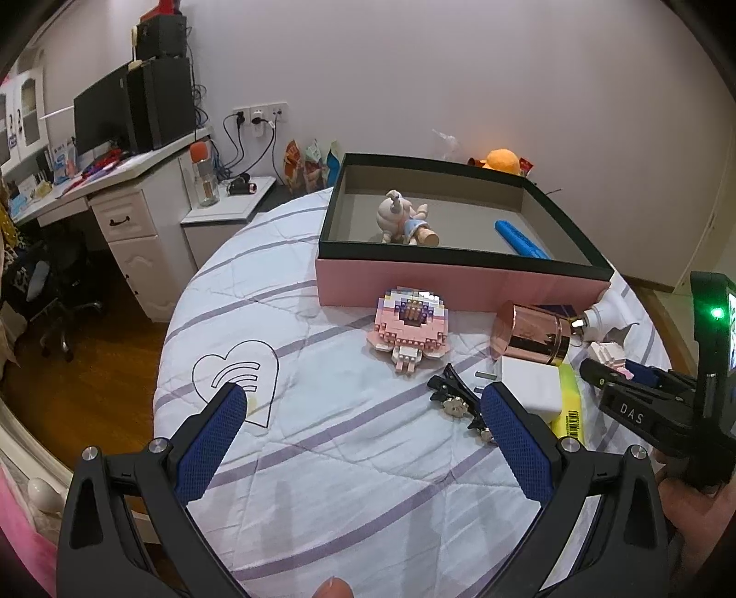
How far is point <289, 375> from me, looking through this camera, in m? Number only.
0.179
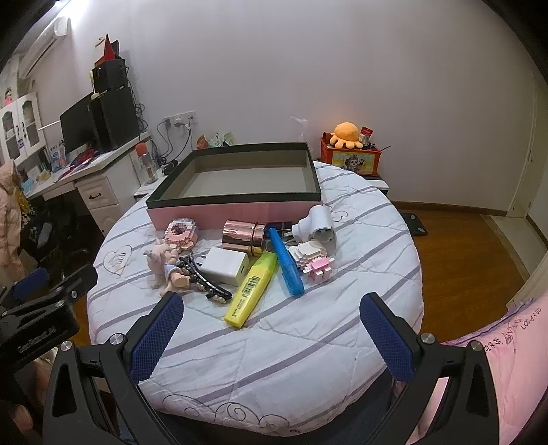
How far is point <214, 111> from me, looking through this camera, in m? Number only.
1.111
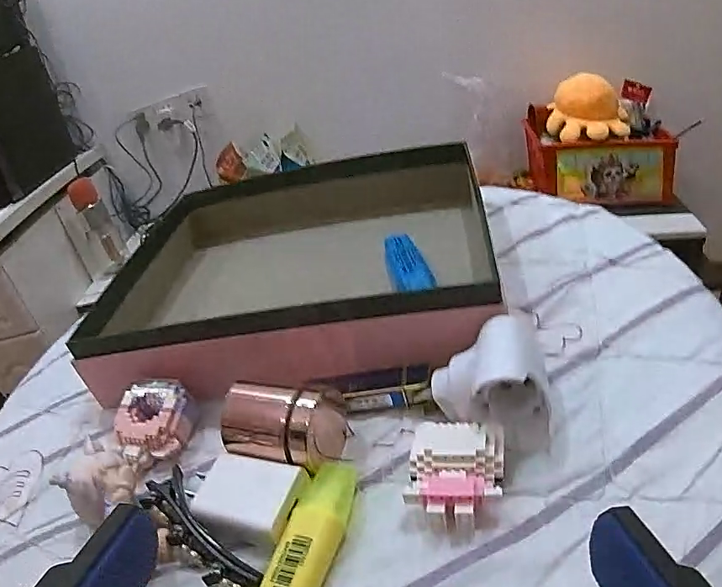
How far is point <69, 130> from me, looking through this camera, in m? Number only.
1.314
